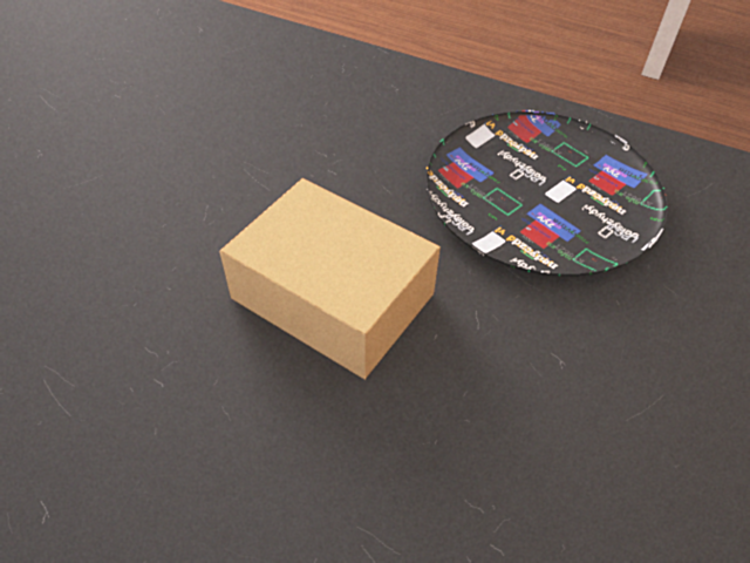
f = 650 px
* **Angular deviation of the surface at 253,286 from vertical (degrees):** 0
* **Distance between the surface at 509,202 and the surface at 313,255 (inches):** 8.2
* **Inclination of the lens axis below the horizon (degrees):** 51
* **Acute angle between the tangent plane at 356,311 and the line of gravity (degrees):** 90
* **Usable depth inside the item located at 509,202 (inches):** 0.5
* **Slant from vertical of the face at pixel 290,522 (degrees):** 90
